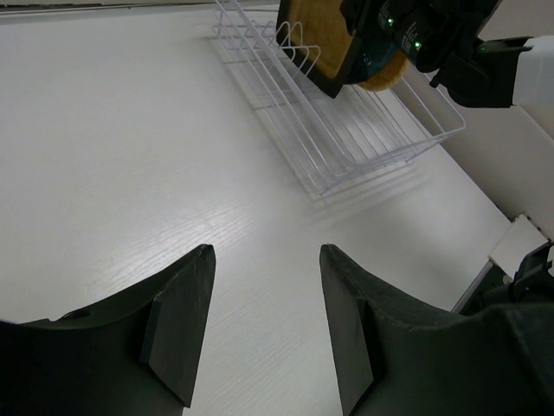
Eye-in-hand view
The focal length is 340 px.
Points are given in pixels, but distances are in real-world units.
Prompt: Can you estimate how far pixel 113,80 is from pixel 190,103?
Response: Roughly 0.111 m.

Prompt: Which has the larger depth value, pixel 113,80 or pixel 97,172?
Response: Pixel 113,80.

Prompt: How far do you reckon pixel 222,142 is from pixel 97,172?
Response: Roughly 0.177 m.

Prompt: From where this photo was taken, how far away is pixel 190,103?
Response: Roughly 0.519 m.

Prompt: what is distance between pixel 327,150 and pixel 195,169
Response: Roughly 0.238 m.

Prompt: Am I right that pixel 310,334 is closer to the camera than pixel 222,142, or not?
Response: Yes.

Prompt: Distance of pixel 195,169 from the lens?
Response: Roughly 0.464 m.

